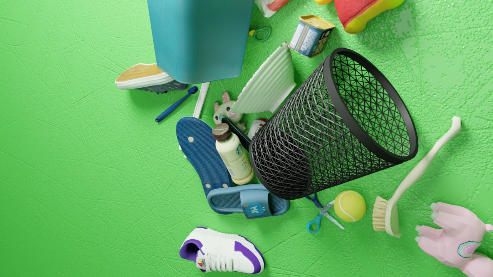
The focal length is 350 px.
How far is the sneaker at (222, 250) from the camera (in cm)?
94.9
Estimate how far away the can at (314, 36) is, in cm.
66.3
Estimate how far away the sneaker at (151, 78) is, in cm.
92.4
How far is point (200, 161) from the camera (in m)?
0.876
